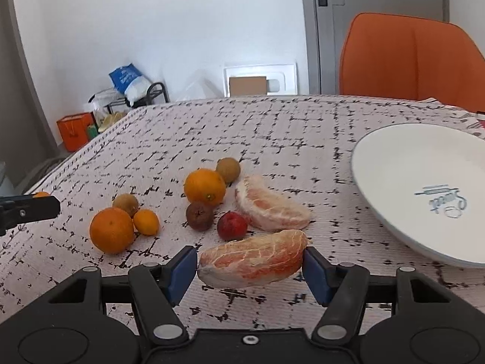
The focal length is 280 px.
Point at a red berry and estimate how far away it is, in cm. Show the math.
Location: (231, 225)
Edge pixels: (217, 226), (247, 226)
Size in the image = 247 - 217 = 30 px
Real size ≈ 2.5 cm
Depth = focal length * real size / size in the image = 280 * 2.5 / 30 = 23.3 cm
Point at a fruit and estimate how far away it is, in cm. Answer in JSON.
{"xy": [110, 228], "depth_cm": 21.9}
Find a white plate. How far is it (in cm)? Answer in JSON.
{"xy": [445, 189], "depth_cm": 23.5}
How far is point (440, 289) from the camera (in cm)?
6.9
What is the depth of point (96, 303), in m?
0.07
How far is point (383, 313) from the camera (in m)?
0.15
